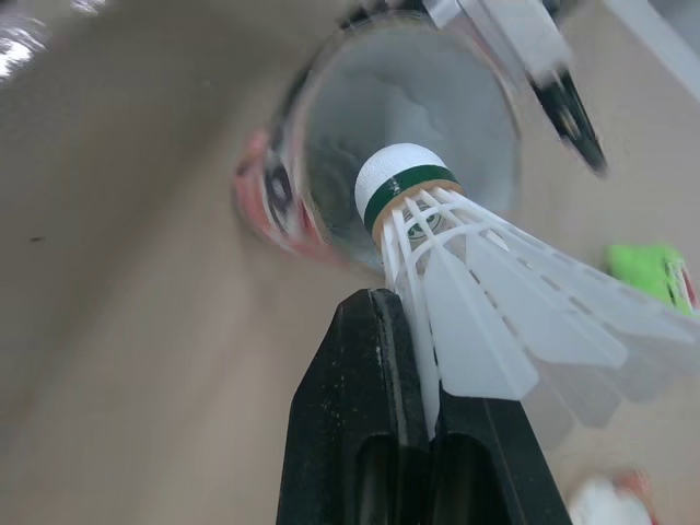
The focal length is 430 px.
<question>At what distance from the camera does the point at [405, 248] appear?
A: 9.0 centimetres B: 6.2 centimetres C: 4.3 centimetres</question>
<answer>A</answer>
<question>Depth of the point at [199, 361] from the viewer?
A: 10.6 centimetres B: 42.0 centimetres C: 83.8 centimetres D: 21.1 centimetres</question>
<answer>D</answer>
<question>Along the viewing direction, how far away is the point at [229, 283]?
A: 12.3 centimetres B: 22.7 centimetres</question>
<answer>B</answer>
